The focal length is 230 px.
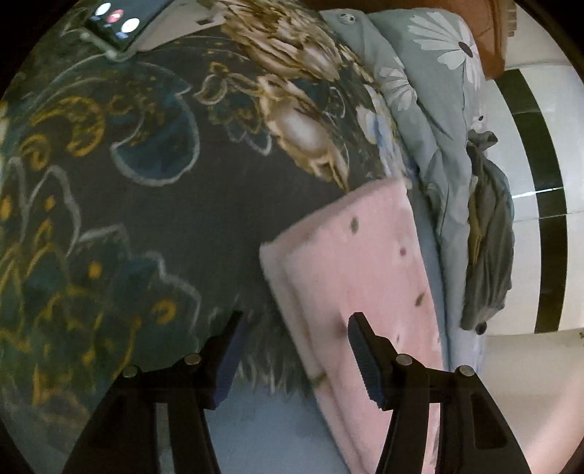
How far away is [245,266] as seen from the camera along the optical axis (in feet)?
0.41

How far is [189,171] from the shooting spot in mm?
107

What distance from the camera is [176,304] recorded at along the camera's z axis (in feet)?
0.32

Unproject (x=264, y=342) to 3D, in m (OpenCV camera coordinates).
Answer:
(-0.018, 0.054, 0.127)

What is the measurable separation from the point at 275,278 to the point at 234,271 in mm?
23

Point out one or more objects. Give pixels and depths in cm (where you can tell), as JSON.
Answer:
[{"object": "phone", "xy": [114, 22]}, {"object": "bunched grey-blue quilt", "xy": [430, 120], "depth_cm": 30.3}, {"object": "crumpled grey cloth", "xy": [488, 237]}]

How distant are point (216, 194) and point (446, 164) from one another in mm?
396

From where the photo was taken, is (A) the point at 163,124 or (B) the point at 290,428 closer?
(A) the point at 163,124

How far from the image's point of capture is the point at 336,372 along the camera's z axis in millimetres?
127

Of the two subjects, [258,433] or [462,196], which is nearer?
[258,433]

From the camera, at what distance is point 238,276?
0.397 feet

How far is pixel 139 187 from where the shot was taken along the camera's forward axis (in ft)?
0.29

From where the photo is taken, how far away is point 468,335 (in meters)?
0.40

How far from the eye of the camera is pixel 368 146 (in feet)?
0.81

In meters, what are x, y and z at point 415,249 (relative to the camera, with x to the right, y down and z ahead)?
(0.124, -0.004, 0.205)

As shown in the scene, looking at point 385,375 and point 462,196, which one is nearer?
point 385,375

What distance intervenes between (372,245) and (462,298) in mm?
364

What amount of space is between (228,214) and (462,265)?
0.43 m
